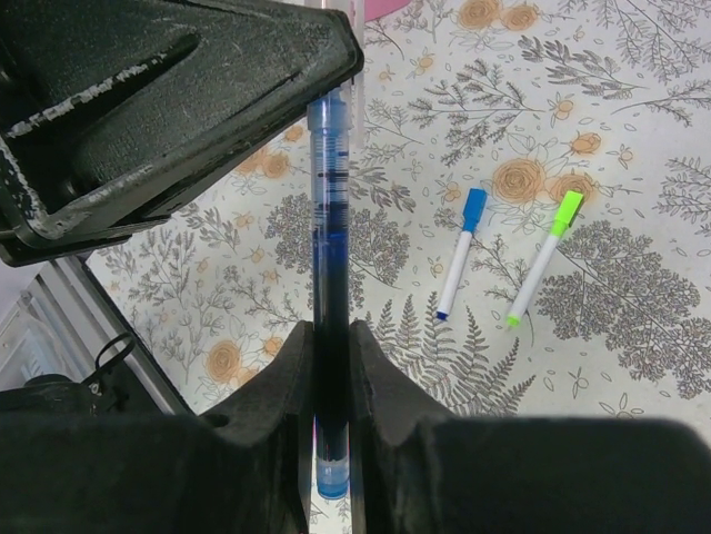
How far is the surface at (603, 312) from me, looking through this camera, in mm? Roughly 333 millimeters.
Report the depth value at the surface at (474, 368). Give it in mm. Depth: 355 millimeters.
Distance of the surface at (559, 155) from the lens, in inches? Looks like 15.0 inches.
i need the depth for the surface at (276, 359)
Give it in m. The camera is 0.107 meters from the surface at (276, 359).
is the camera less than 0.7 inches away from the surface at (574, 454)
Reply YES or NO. NO
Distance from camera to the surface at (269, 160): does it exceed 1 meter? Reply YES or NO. NO
